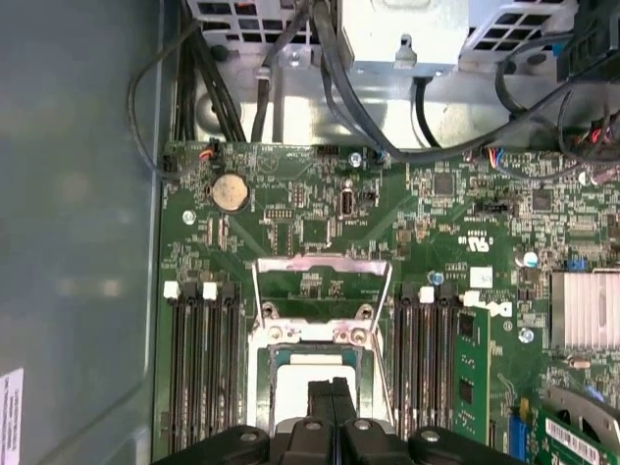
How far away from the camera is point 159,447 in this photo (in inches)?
8.35

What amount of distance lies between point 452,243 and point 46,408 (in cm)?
20.3

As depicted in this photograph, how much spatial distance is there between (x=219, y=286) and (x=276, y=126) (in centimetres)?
10.4

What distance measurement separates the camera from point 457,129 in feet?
0.794

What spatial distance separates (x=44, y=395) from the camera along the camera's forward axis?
4.98 inches

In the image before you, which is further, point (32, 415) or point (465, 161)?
point (465, 161)

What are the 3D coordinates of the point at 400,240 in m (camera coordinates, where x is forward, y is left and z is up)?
(0.222, -0.051, -0.005)

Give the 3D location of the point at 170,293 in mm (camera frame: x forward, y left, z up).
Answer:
(202, 73, -32)

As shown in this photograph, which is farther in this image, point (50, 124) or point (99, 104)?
point (99, 104)

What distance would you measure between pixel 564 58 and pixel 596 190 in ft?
0.291

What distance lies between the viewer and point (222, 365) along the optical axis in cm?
21.6

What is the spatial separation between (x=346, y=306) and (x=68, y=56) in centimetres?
17.1

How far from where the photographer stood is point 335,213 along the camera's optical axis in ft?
0.735

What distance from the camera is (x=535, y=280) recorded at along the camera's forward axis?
220 millimetres

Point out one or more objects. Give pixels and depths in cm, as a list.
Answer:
- cpu cover (321, 266): 21.9 cm

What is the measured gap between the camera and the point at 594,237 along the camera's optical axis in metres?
0.226

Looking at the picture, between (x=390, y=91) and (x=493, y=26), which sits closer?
(x=493, y=26)

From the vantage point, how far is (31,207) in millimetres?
119
